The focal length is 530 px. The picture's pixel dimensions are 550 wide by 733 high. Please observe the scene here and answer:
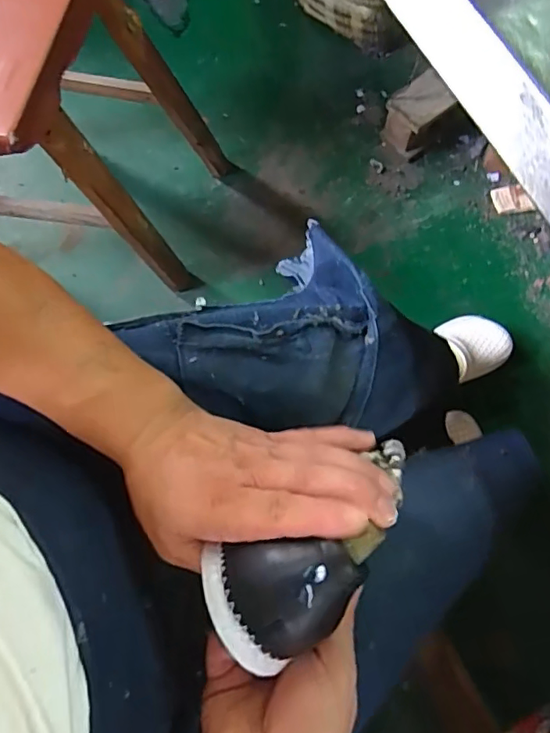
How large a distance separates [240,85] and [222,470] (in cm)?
116.9

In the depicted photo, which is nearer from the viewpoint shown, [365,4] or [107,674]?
[107,674]

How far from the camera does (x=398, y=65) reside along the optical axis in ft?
3.71

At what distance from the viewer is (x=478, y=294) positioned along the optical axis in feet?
3.43

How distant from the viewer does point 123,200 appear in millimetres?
820

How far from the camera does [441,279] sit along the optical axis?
3.474 feet

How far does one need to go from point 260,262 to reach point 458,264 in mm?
414

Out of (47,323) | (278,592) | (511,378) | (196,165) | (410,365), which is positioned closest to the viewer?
(278,592)

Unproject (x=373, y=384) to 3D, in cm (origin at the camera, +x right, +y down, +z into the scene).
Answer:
(8.7, 1.3, 46.8)

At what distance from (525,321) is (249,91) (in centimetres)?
83.1

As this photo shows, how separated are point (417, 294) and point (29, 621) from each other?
2.988 ft

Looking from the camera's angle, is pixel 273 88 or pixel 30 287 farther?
pixel 273 88

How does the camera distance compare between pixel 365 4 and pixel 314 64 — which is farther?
pixel 314 64

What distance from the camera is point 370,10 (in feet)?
3.50

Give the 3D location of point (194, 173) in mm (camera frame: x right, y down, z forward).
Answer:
(-178, -431, 1149)

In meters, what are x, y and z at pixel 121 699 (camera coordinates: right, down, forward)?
(-0.076, 0.166, 0.309)

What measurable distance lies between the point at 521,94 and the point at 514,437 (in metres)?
0.31

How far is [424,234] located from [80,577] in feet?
3.15

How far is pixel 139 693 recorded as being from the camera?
1.082 feet

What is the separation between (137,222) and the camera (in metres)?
0.86

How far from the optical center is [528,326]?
103.2 centimetres

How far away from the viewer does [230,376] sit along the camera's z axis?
0.45 m

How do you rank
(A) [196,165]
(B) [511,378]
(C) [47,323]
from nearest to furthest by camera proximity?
(C) [47,323] → (B) [511,378] → (A) [196,165]
